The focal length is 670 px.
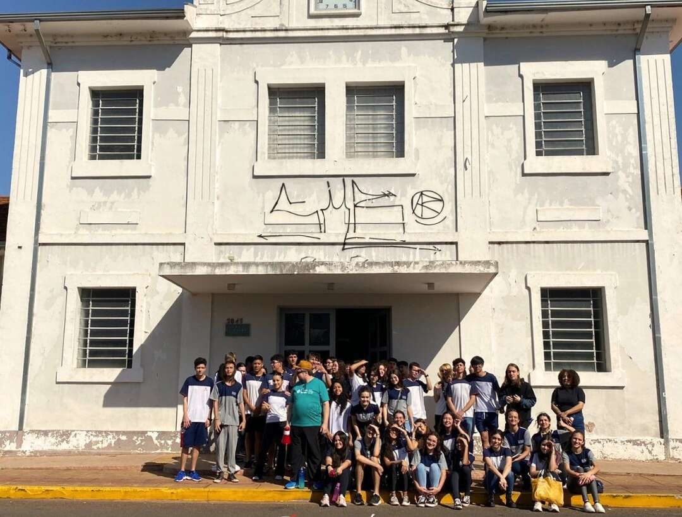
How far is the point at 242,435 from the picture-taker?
9.88m

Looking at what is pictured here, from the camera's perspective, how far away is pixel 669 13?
1105cm

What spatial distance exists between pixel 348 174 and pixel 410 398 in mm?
4038

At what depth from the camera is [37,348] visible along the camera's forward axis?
1109cm

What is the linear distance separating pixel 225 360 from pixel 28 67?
21.6 feet

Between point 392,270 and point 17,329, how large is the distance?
6.43 meters

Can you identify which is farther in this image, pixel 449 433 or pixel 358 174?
pixel 358 174

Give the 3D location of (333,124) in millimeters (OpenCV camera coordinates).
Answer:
(-135, -2293, 11383)

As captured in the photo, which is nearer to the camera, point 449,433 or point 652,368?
point 449,433

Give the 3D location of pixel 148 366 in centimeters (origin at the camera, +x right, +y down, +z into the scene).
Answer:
(-318, 178, 1097)

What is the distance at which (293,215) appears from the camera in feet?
36.5

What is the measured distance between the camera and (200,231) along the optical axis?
1114 cm

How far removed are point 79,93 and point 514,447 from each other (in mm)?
9259

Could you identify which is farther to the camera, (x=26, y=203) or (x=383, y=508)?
(x=26, y=203)

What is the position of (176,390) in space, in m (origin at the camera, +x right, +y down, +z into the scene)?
(-2.68, 2.16, 10.87)

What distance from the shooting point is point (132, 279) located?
11.1 meters

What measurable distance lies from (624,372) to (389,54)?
6535mm

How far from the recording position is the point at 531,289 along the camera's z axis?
35.3ft

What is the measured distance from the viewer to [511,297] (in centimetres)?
1082

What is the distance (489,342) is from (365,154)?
3.78 metres

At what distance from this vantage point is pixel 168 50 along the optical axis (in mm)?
11805
